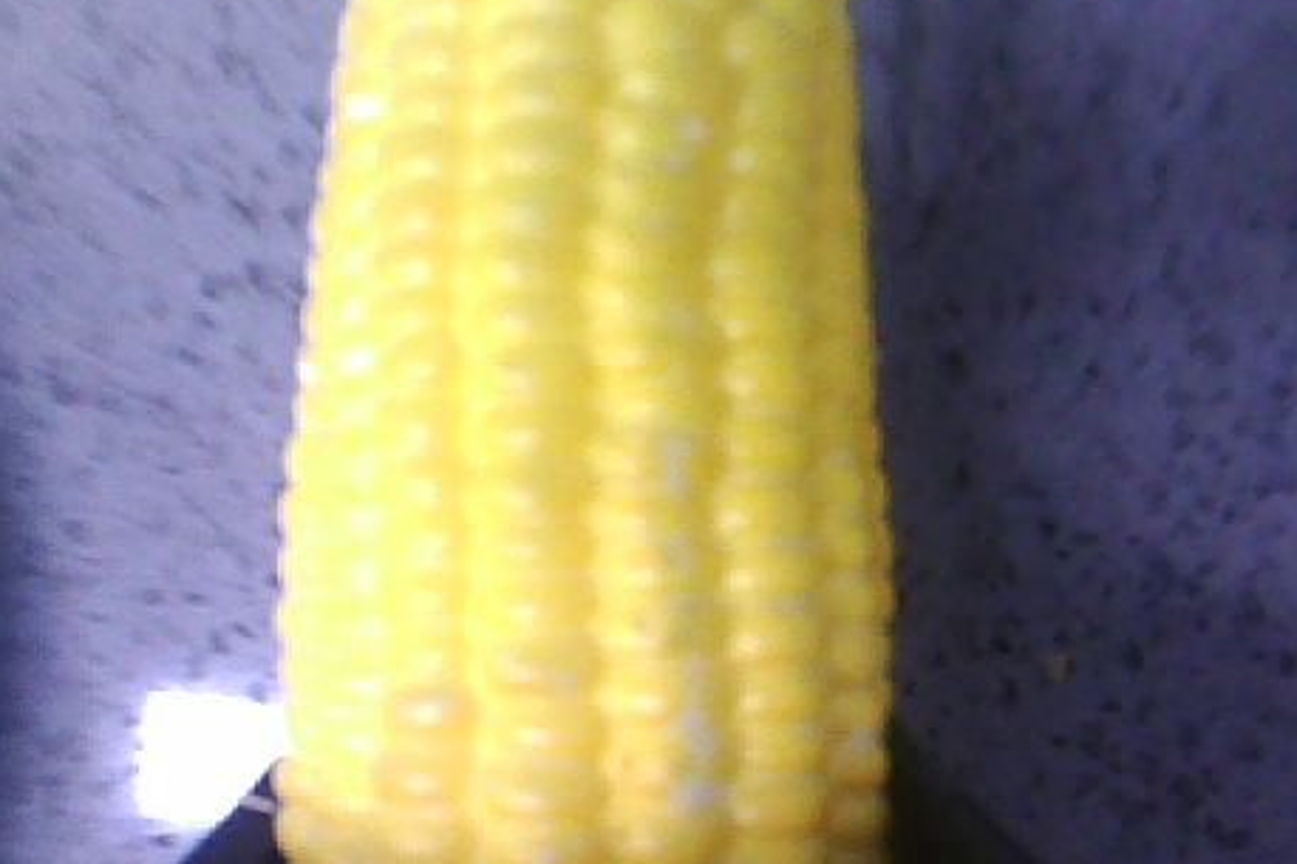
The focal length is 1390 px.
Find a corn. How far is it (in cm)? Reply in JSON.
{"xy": [587, 613], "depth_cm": 9.6}
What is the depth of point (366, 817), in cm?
9.5
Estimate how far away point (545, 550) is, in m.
0.096
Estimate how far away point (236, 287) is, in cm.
16.6
